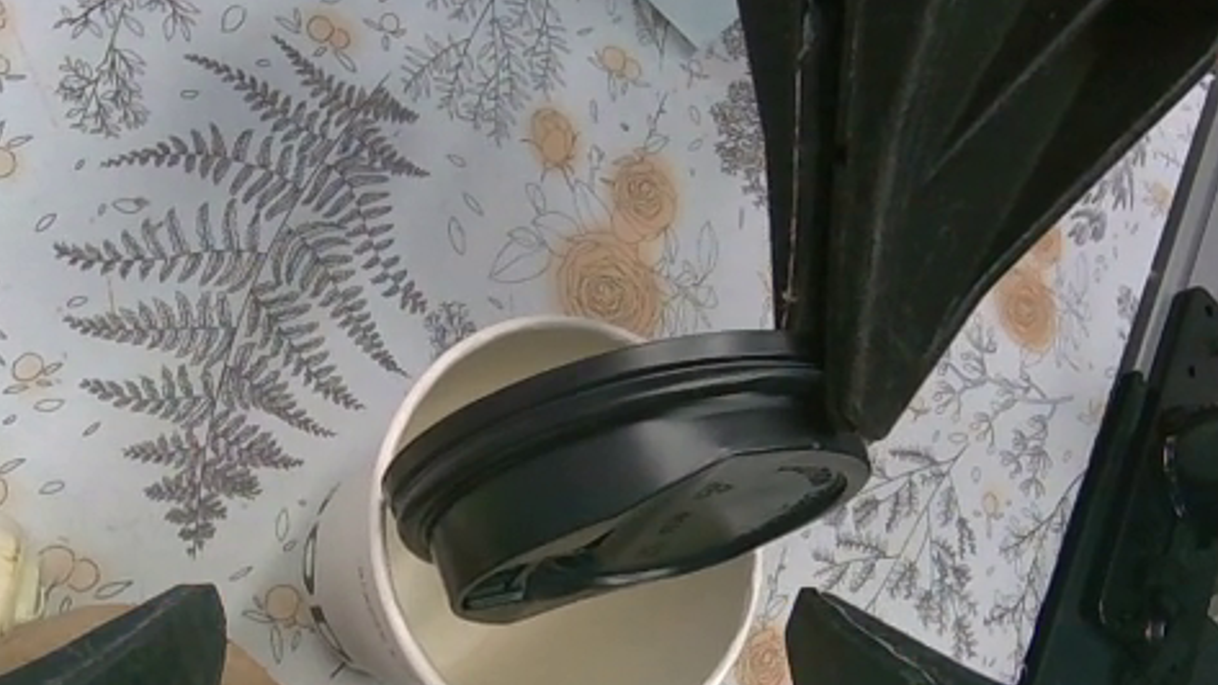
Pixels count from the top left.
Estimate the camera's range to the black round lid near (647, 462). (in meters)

0.145 meters

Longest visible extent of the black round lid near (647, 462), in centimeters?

6.9 centimeters

